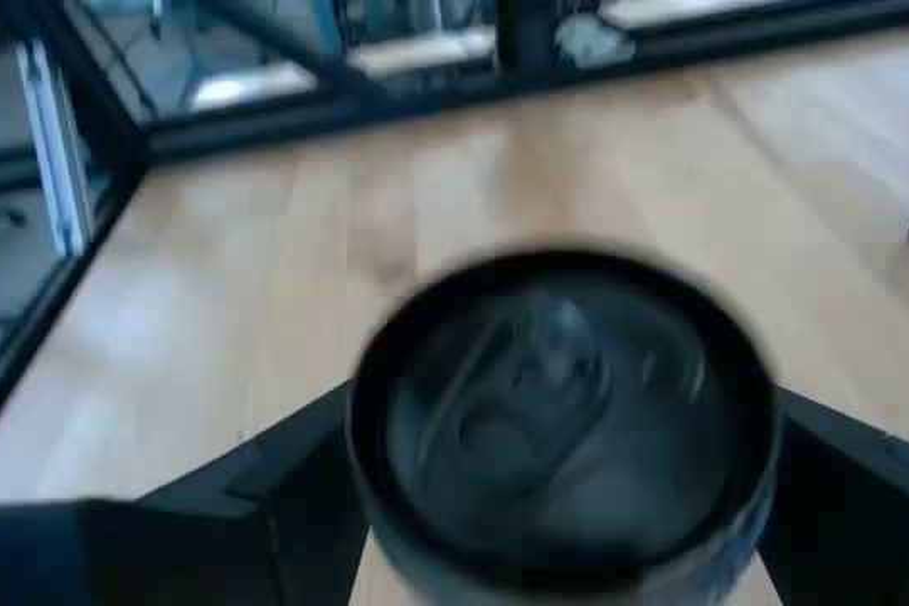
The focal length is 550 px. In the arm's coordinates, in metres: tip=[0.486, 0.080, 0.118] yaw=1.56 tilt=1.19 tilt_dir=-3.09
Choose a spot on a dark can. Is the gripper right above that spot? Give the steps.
Dark can: pixel (564, 430)
Spot straight below the gripper: (547, 397)
Gap right in the picture ≈ 0.002 m
Gap up in the picture ≈ -0.023 m
Picture right, in the arm's axes = (cos(yaw), sin(yaw)) = (cos(1.56), sin(1.56)) = (0.011, 1.000)
Picture up, in the arm's axes = (-sin(yaw), cos(yaw)) = (-1.000, 0.011)
Move = gap right * picture right + gap up * picture up = 0.002 * (0.011, 1.000) + (-0.023) * (-1.000, 0.011) = (0.023, 0.002) m
Target = tip + move = (0.486, 0.080) + (0.023, 0.002) = (0.509, 0.082) m
Distance to move = sqrt(0.023^2 + 0.002^2) = 0.023 m
Lined up (within 0.02 m)? 0.023 >= 0.02, so no
